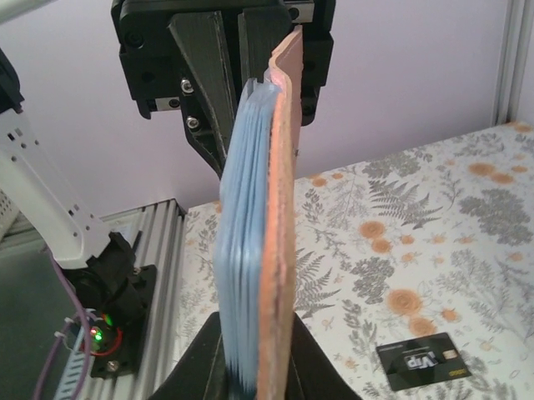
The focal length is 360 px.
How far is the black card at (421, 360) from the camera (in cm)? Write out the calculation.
Physical span ≈ 8.4 cm
Endpoints: (384, 369), (459, 353)
Span in pixels = √((459 - 384)² + (369 - 353)²) = 77 px
Distance from the camera = focal length × physical span / span in pixels = 360 × 8.4 / 77 = 39.3 cm
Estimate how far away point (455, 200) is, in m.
0.582
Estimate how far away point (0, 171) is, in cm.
36.9
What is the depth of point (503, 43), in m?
0.665
